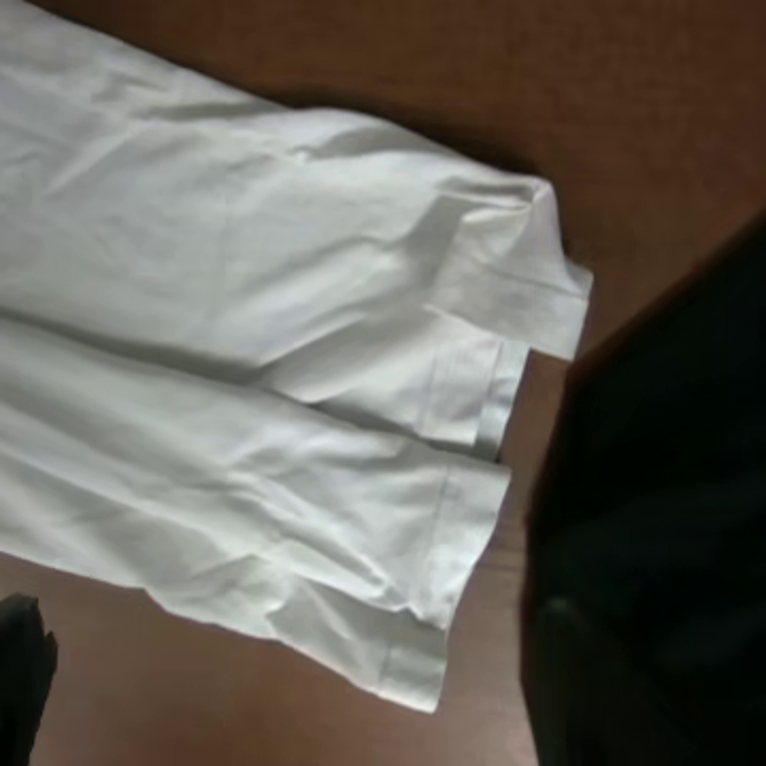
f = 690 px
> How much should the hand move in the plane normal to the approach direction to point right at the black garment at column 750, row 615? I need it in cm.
right by 18.7 centimeters, then down by 13.1 centimeters
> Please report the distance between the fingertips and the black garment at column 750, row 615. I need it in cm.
26.9 centimeters
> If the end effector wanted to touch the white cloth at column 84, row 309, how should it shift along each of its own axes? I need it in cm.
left by 9.8 centimeters, then down by 3.4 centimeters, then forward by 23.9 centimeters
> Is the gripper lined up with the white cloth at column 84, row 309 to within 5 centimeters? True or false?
false
